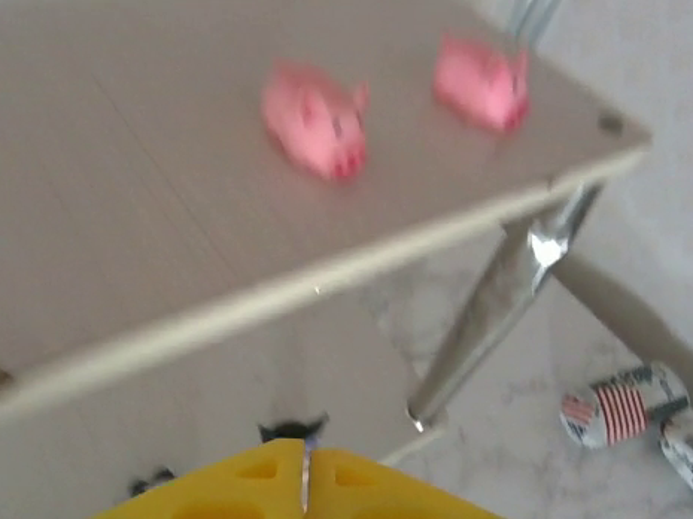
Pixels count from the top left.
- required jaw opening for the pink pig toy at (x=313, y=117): 4 cm
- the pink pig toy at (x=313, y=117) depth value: 21 cm
